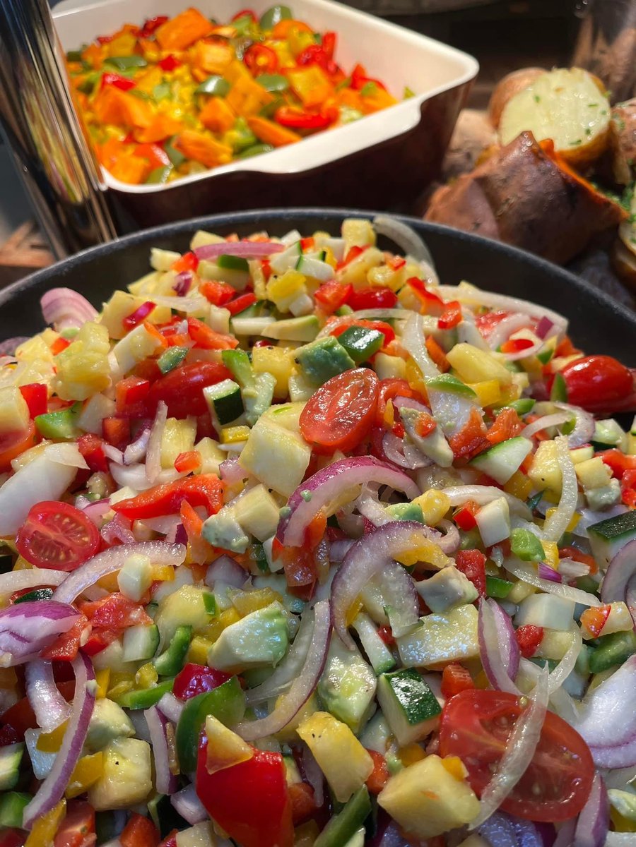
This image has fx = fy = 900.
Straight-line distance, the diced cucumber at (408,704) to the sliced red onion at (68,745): 7.6 cm.
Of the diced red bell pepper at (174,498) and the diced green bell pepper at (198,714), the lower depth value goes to the diced green bell pepper.
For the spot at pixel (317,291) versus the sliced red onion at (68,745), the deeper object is the spot at pixel (317,291).
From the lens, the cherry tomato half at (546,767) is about 20.1 cm away.
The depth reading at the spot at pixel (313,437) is 23.1 cm.
